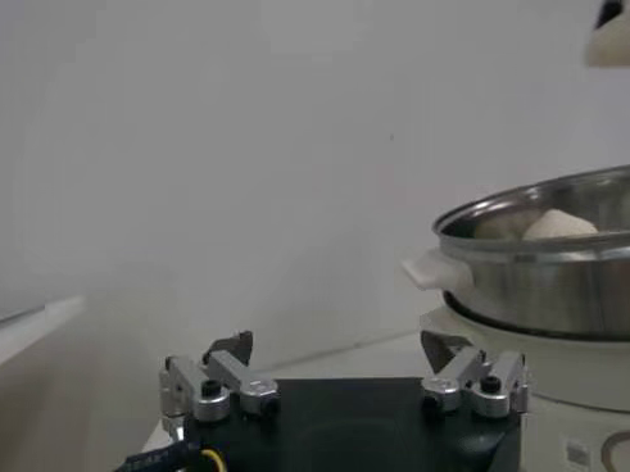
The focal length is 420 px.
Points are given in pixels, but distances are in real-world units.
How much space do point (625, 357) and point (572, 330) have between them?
32mm

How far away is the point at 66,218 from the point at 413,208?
21.70 inches

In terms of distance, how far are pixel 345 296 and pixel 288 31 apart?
1.382 ft

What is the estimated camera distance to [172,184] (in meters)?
0.657

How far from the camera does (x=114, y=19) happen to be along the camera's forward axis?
62.7cm

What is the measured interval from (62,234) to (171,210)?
0.586 feet

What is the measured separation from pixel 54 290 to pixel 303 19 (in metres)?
0.579

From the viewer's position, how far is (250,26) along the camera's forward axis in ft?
2.067

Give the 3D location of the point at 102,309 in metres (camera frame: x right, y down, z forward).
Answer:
(-0.349, 0.120, 0.685)

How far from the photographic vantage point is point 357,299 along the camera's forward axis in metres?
0.696

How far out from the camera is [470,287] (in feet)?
1.114

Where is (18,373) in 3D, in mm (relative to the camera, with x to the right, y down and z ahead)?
(-497, 231, 697)

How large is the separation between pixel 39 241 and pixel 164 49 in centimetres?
36.1

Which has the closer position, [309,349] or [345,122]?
[345,122]

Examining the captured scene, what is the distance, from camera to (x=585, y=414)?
289 mm

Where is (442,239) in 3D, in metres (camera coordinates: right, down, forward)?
(0.111, 0.003, 0.369)

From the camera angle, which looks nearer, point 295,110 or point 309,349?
point 295,110

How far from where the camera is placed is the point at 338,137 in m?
0.653

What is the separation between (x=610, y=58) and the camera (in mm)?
427

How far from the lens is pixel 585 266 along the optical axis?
26.3 cm
